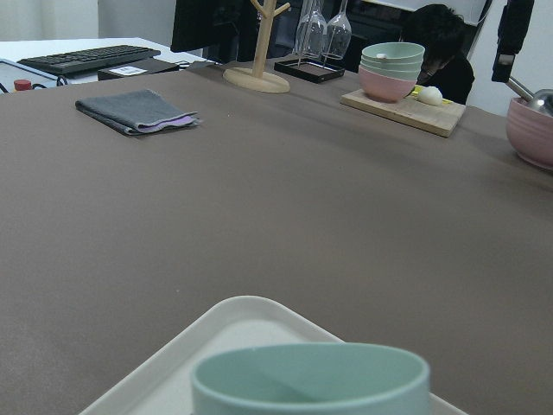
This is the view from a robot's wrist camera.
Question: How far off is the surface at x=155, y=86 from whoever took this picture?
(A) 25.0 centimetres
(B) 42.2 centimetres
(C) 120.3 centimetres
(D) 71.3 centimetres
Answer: (D)

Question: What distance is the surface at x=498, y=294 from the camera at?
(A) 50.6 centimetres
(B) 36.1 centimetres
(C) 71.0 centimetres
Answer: (B)

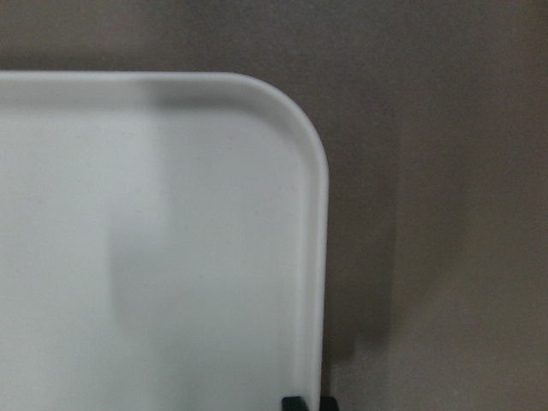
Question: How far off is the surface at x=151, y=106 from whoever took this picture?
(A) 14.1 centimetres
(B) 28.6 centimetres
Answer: (A)

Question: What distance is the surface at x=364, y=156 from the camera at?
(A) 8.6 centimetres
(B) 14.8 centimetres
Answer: (B)

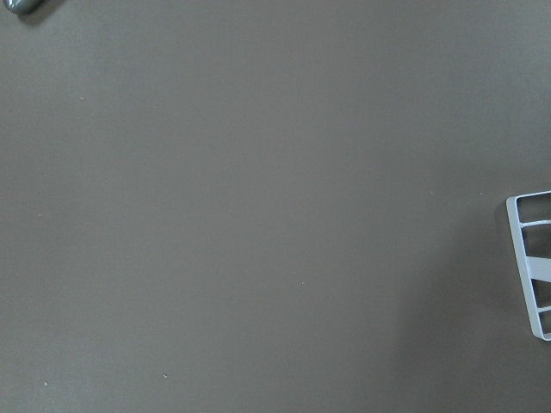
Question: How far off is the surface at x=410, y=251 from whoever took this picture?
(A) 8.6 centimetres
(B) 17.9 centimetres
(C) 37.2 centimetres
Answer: (C)

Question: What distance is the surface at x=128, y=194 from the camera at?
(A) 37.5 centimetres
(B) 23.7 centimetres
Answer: (A)

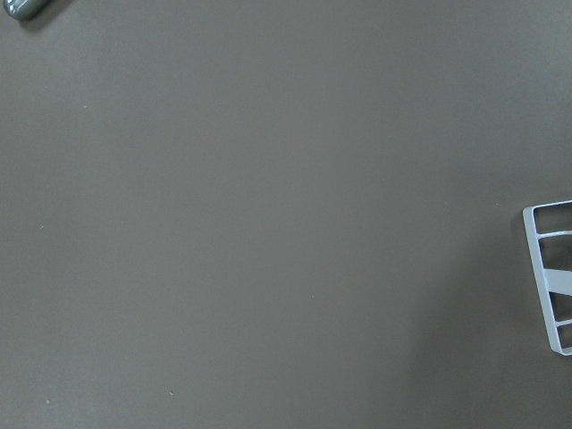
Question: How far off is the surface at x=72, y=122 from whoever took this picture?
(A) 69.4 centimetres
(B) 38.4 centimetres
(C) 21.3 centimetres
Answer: (B)

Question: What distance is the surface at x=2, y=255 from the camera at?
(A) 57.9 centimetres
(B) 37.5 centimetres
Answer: (B)

